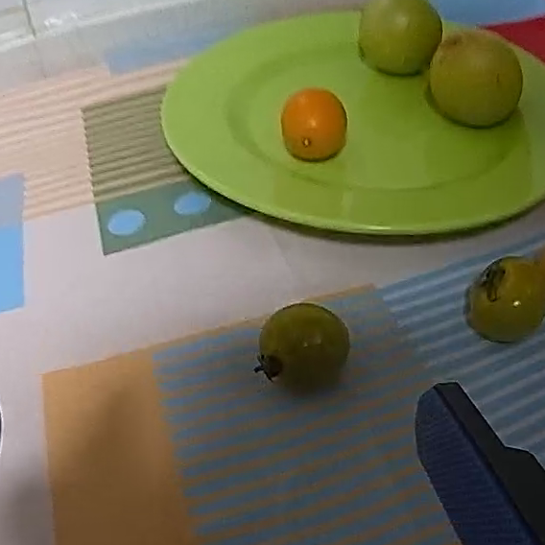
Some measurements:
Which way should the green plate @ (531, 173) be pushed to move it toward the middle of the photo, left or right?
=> left
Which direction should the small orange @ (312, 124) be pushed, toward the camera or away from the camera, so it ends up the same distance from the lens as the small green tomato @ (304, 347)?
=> toward the camera
